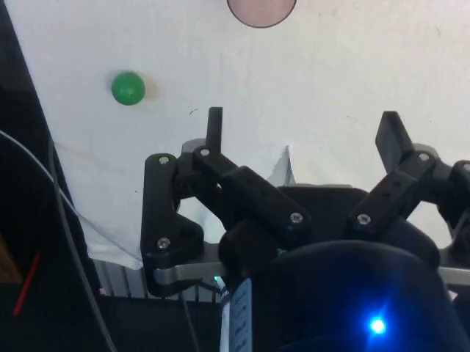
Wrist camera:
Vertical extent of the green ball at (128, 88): 4.2 cm
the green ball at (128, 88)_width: 4.2 cm
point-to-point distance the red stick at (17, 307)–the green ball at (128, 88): 70.7 cm
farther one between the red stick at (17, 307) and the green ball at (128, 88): the red stick
